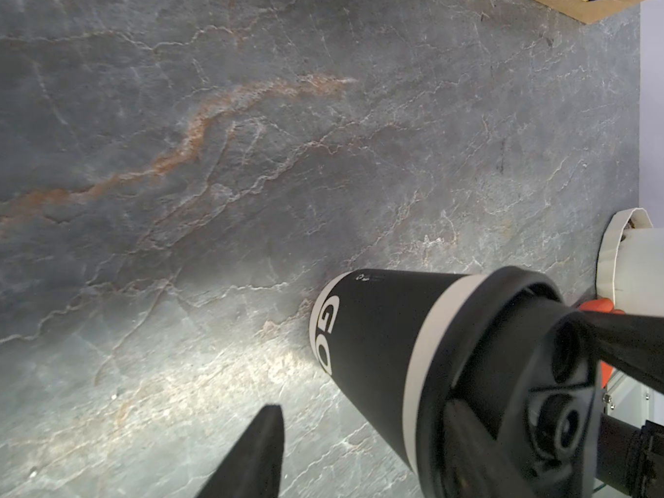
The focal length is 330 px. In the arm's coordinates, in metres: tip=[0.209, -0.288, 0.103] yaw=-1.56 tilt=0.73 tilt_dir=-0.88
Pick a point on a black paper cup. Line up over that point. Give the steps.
Black paper cup: pixel (376, 354)
Spot straight below the gripper: (247, 335)
Offset right in the picture ~ 0.025 m
Offset up in the picture ~ 0.009 m (measured in the arm's xy plane; from this camera angle, the point appears below the landing spot)
Picture right, in the arm's axes = (cos(yaw), sin(yaw)) = (cos(-1.56), sin(-1.56)) = (0.011, -1.000)
Picture up, in the arm's axes = (-sin(yaw), cos(yaw)) = (1.000, 0.011)
Move = offset right * picture right + offset up * picture up = 0.025 * (0.011, -1.000) + 0.009 * (1.000, 0.011) = (0.009, -0.025) m
Target = tip + move = (0.209, -0.288) + (0.009, -0.025) = (0.218, -0.313) m
Length of the move = sqrt(0.009**2 + (-0.025)**2) = 0.027 m
Lined up to begin with (within 0.02 m)? 0.027 >= 0.02, so no
